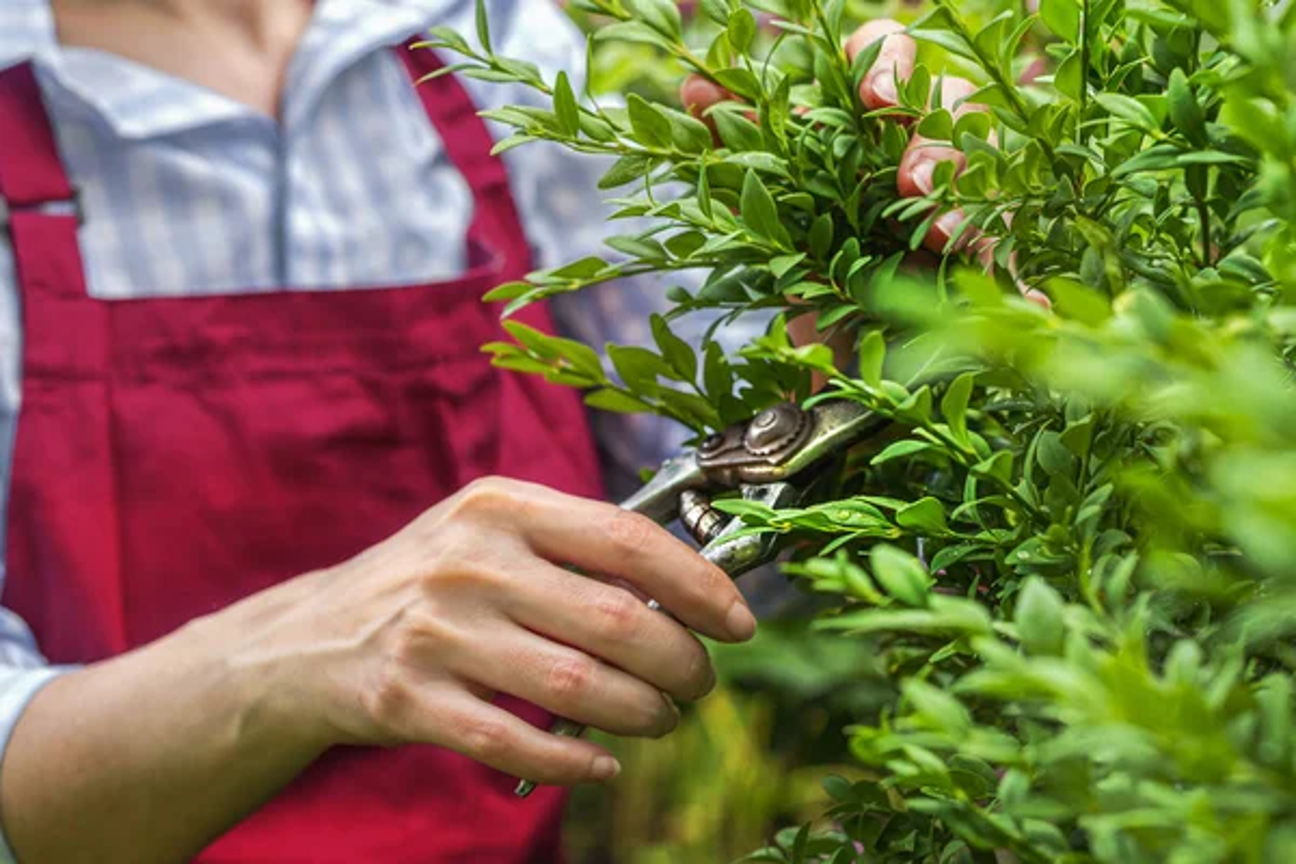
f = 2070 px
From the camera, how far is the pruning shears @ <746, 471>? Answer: Approx. 0.688 m
